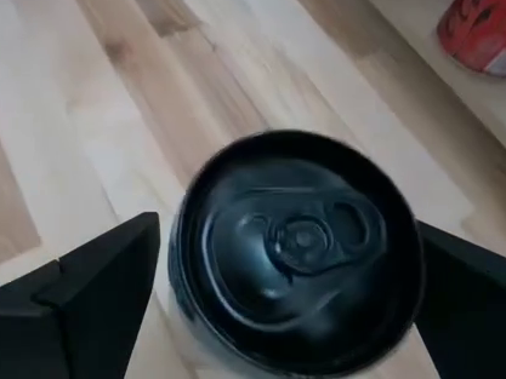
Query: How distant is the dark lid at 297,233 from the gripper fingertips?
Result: 0.018 metres
